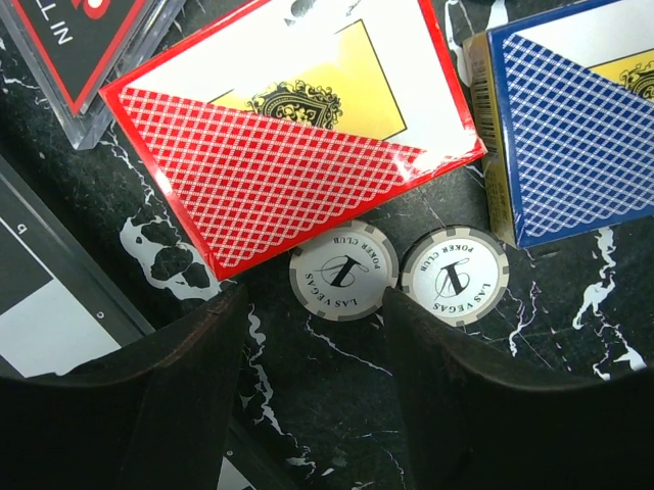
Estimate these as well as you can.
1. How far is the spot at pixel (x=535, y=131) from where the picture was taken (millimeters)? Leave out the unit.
114
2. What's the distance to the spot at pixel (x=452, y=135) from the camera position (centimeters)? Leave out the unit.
11.3
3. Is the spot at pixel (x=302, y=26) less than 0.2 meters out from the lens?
yes
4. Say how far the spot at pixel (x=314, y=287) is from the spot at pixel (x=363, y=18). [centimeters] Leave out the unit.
8.8
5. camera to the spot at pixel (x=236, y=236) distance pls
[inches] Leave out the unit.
4.8
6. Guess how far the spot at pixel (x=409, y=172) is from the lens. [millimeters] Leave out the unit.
117
